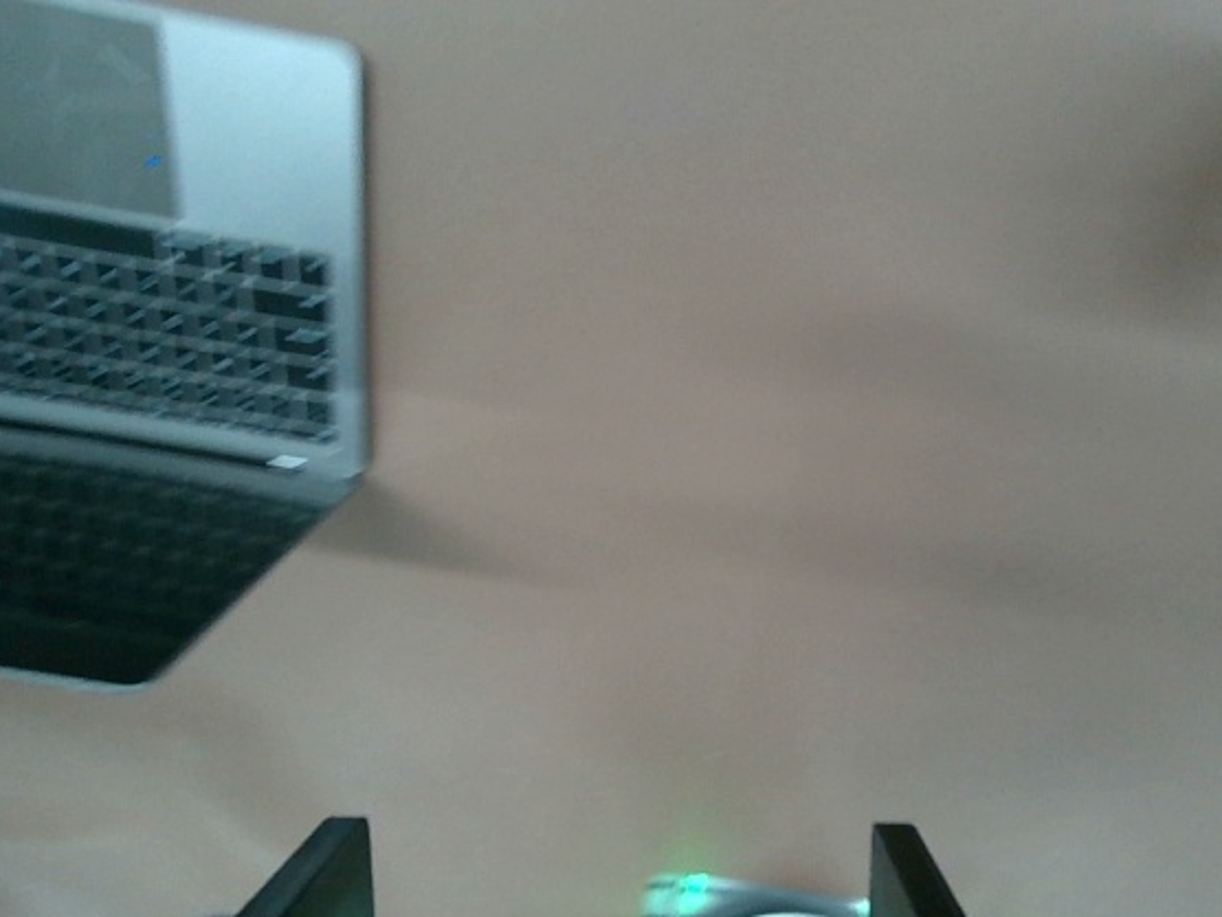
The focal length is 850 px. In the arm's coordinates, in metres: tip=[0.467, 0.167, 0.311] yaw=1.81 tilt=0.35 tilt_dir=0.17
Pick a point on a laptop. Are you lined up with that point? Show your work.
Laptop: pixel (174, 269)
Spot straight below the gripper: (673, 374)
Gap right in the image ~ -0.247 m
Gap up in the image ~ 0.057 m
Image right, in the arm's axes = (cos(yaw), sin(yaw)) = (cos(1.81), sin(1.81)) = (-0.237, 0.972)
Image up, in the arm's axes = (-sin(yaw), cos(yaw)) = (-0.972, -0.237)
Move = gap right * image right + gap up * image up = -0.247 * (-0.237, 0.972) + 0.057 * (-0.972, -0.237) = (0.003, -0.254) m
Target = tip + move = (0.467, 0.167) + (0.003, -0.254) = (0.470, -0.087) m
Length of the move = sqrt(0.003**2 + (-0.254)**2) = 0.254 m
Lined up (within 0.02 m)? 0.254 >= 0.02, so no
